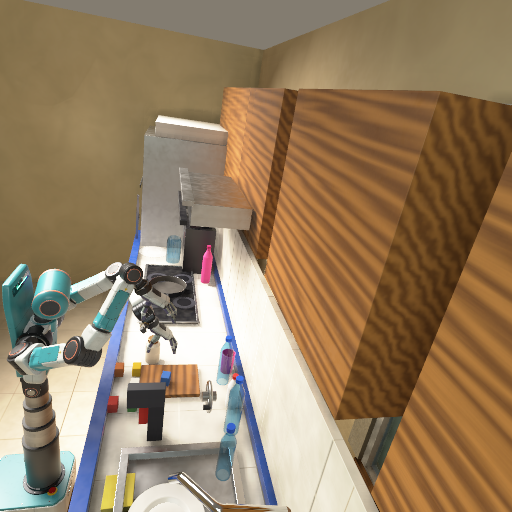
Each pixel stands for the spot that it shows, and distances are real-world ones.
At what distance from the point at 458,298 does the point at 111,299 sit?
1062 millimetres

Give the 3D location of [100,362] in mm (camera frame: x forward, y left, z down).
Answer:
(3142, 1321, 905)

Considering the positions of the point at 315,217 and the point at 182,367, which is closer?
the point at 315,217

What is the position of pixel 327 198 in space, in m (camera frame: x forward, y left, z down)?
(1.124, -0.217, -0.175)

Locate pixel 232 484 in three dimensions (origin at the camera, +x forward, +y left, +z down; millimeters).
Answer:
(1377, 88, 851)

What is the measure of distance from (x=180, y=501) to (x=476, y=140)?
4.585ft

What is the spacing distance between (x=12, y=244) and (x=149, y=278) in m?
2.202

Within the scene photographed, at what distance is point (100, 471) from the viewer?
135.0 centimetres

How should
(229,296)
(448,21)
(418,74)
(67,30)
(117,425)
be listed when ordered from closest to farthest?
(448,21) < (418,74) < (117,425) < (229,296) < (67,30)

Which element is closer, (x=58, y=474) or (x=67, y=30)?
(x=58, y=474)

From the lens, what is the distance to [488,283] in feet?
1.826

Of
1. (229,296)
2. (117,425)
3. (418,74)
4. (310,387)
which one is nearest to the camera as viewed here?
(310,387)

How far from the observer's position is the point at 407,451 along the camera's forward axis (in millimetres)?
708

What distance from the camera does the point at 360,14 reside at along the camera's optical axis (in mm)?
1779

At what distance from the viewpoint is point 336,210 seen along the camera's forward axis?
1.060 metres

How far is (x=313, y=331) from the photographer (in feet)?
3.821

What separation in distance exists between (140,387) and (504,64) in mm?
1545

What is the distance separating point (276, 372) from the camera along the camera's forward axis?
139.8cm

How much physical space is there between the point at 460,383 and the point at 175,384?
1440 millimetres

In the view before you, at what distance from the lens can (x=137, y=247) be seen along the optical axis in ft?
10.222

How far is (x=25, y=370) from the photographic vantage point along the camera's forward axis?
140.2 cm

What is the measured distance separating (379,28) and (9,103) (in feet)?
11.006

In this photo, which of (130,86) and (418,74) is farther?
(130,86)
